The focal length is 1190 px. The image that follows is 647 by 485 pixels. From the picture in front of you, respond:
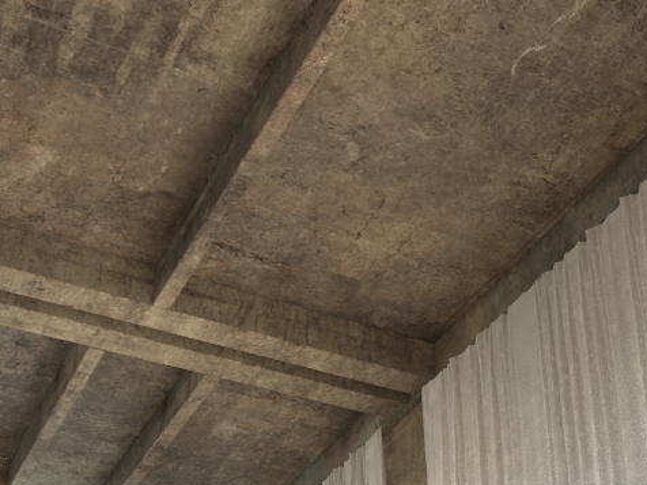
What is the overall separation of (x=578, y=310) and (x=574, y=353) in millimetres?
459

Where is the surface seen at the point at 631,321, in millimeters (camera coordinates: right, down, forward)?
(2878, 711, 11079)

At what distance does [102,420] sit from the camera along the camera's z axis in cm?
1667

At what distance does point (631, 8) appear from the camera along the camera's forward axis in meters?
10.8

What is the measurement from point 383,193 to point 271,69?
6.59 ft

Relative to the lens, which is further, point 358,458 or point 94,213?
point 358,458

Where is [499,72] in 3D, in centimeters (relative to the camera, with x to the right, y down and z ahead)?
(164, -155, 1147)

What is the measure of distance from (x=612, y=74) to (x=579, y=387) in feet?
9.69

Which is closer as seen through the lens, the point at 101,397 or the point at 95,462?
the point at 101,397

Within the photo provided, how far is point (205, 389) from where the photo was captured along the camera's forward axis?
49.0 ft

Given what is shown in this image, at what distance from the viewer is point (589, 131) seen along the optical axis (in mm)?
12043

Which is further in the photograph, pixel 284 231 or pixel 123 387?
pixel 123 387

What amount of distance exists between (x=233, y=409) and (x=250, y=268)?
10.6 feet

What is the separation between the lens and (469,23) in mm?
11021

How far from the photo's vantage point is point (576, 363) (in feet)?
38.4

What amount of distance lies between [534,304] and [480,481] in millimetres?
1991

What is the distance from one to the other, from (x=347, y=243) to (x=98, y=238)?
8.83 ft

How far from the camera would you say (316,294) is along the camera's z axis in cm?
1427

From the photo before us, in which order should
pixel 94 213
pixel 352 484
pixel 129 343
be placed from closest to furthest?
pixel 94 213 → pixel 129 343 → pixel 352 484

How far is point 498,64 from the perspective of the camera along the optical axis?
11.4m

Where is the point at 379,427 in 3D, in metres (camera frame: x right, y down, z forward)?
(0.74, 2.44, 15.86)

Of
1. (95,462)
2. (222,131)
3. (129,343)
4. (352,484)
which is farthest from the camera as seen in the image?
(95,462)

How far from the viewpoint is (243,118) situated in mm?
11962
